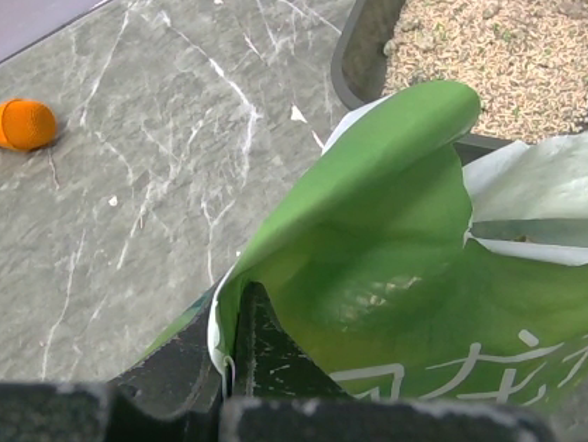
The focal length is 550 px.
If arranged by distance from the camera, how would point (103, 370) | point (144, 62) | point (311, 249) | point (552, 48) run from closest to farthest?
point (311, 249) → point (103, 370) → point (552, 48) → point (144, 62)

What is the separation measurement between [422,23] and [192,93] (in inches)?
8.60

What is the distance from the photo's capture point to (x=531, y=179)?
7.45 inches

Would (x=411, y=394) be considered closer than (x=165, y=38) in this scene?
Yes

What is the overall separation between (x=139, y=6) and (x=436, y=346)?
22.56 inches

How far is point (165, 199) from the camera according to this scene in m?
0.467

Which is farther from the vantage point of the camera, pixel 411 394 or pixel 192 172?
pixel 192 172

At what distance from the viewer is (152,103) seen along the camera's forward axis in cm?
52.9

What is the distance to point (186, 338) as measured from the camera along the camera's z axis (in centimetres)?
10.0

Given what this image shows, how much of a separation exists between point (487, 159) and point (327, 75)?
33.4cm

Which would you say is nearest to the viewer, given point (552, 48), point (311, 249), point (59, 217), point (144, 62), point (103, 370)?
point (311, 249)

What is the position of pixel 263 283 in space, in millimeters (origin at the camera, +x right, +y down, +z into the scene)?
(-8, 16, 137)

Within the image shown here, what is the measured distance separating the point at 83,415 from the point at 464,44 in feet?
1.578

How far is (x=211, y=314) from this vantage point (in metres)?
0.111

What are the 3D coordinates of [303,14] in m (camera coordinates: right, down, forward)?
(0.008, -0.201, 0.539)

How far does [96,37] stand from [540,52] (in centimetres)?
45.2

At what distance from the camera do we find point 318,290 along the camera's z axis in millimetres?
146

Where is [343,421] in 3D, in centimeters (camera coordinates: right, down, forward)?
(0.3, 1.2, 3.3)

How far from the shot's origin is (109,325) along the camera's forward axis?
1.372 ft

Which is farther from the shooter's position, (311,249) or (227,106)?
(227,106)

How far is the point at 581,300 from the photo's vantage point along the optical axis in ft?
0.533

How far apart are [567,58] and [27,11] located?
0.571m

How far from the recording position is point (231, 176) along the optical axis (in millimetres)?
462
